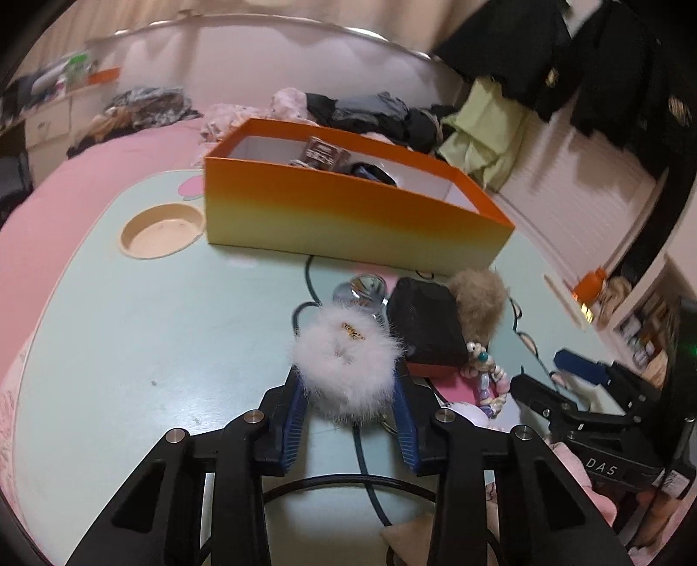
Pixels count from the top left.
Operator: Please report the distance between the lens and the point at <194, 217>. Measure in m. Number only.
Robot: 0.198
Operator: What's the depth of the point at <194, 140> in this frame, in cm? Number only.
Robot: 71.1
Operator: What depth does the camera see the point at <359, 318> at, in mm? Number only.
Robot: 131
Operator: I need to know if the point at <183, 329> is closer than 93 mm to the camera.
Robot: no
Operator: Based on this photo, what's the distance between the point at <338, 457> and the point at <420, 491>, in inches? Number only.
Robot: 1.8
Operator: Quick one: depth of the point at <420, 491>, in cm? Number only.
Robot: 10.3
